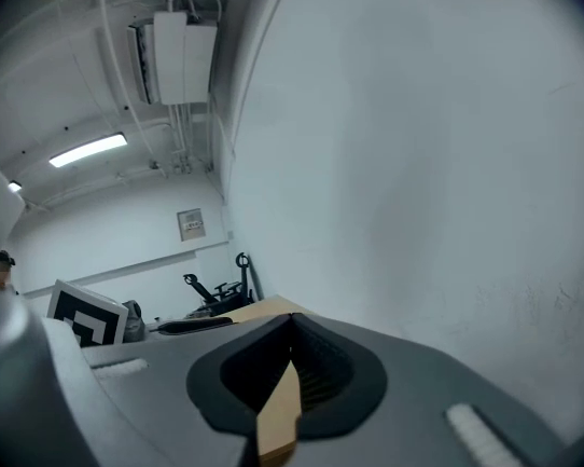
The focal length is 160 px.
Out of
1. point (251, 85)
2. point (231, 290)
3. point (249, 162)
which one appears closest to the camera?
point (251, 85)

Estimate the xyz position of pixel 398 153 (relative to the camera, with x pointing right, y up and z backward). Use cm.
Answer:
(21.2, 16.0, -27.4)

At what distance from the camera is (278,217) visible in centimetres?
85.9

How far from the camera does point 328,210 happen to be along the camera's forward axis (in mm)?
507

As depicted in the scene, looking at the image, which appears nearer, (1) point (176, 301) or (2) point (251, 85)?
(2) point (251, 85)

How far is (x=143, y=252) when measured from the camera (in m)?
2.17

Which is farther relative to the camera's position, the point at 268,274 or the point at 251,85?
the point at 268,274

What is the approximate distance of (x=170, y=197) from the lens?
97.76 inches

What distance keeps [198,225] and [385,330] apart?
297.5 cm

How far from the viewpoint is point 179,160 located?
2286 millimetres

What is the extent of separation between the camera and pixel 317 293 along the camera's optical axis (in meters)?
0.67

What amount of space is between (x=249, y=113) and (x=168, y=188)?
8.186 ft

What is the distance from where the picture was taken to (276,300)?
1.02 m

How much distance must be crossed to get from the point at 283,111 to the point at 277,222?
53.8 centimetres

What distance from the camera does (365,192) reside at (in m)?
0.37

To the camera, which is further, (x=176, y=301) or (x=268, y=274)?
(x=176, y=301)

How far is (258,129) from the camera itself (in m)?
0.84

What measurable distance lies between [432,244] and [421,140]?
0.637 ft

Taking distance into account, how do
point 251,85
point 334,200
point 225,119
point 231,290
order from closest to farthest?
1. point 334,200
2. point 251,85
3. point 225,119
4. point 231,290

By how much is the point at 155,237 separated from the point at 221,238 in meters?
1.15

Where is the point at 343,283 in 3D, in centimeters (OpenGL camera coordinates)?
(16.9, -16.4, -51.3)

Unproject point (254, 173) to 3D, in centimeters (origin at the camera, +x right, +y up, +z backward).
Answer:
(-24.6, 40.0, -103.2)

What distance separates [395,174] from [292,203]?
452 millimetres
